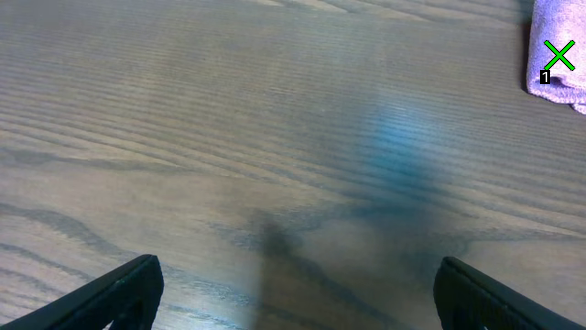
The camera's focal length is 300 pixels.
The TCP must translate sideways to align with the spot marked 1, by 0.193 meters to the right.
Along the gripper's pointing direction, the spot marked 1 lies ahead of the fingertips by 0.158 meters.
